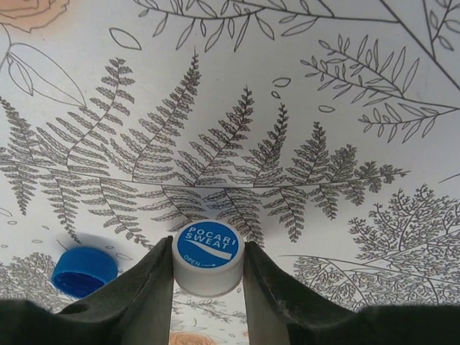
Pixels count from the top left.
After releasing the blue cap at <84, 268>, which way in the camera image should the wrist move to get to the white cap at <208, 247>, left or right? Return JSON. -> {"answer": "right"}
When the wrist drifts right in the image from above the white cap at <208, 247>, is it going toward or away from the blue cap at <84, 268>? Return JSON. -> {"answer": "away from"}
